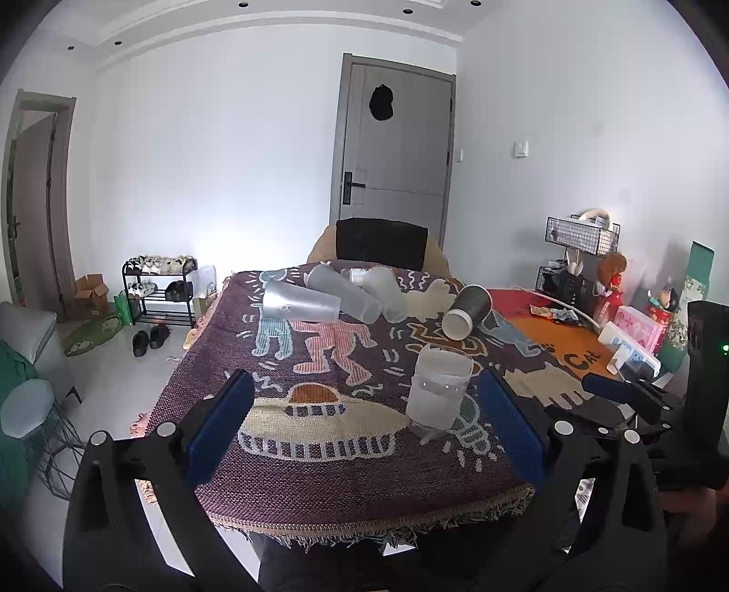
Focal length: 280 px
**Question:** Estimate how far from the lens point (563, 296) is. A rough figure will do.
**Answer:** 784mm.

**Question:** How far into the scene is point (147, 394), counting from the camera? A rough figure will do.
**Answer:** 1162mm.

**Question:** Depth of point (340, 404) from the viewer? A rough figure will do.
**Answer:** 361mm.

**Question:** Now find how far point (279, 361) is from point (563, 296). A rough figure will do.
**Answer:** 896mm.

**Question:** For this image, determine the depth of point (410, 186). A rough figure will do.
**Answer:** 2018mm.

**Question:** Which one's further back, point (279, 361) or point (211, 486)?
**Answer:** Point (279, 361).

